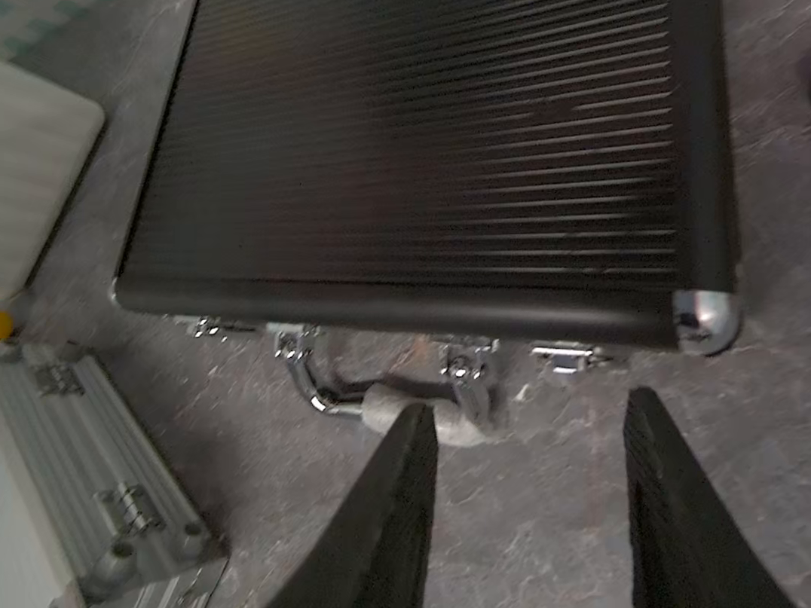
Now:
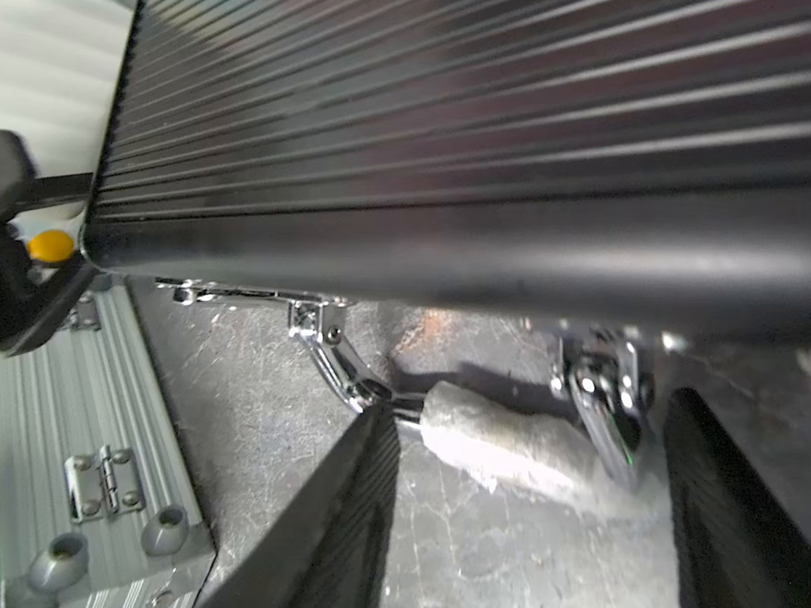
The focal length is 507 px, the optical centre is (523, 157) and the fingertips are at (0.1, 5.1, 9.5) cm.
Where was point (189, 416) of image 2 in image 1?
[185, 457]
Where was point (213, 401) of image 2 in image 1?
[215, 439]
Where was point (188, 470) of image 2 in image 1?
[191, 500]
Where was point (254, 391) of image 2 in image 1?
[261, 421]
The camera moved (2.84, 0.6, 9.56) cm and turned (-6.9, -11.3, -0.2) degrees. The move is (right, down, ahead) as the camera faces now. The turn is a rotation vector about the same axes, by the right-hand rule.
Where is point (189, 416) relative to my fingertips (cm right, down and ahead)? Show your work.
Match in image 1: (185, 457)
Lens distortion: small
With the camera's turn undone = (185, 457) rotated by (6.9, 11.3, 0.2) degrees = (327, 355)
Parallax in x = 327 - 189 = 138 px
Pixels from centre = 327 - 523 = -196 px
Depth = (focal length * move right - pixels from centre * move ahead) / parallax = (507 * 2.84 - (-196) * 9.56) / 138 = (1439.88 - (-1873.76)) / 138 = 3313.64 / 138 = 24.0 cm
Right of the camera: about -15.9 cm
Down from the camera: about 11.5 cm
Offset = (right, down, depth) - fingertips = (-15.9, 11.5, 24.0) - (0.1, 5.1, 9.5) = (-16.0, 6.4, 14.5) cm
Would closing now pinch that exact spot? no
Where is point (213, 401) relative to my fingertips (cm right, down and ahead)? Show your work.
Match in image 1: (215, 439)
Lens distortion: small
With the camera's turn undone = (215, 439) rotated by (6.9, 11.3, 0.2) degrees = (350, 342)
Parallax in x = 350 - 213 = 137 px
Pixels from centre = 350 - 523 = -173 px
Depth = (focal length * move right - pixels from centre * move ahead) / parallax = (507 * 2.84 - (-173) * 9.56) / 137 = (1439.88 - (-1653.88)) / 137 = 3093.76 / 137 = 22.6 cm
Right of the camera: about -13.8 cm
Down from the camera: about 10.2 cm
Offset = (right, down, depth) - fingertips = (-13.8, 10.2, 22.6) - (0.1, 5.1, 9.5) = (-13.9, 5.1, 13.1) cm
Would closing now pinch that exact spot? no
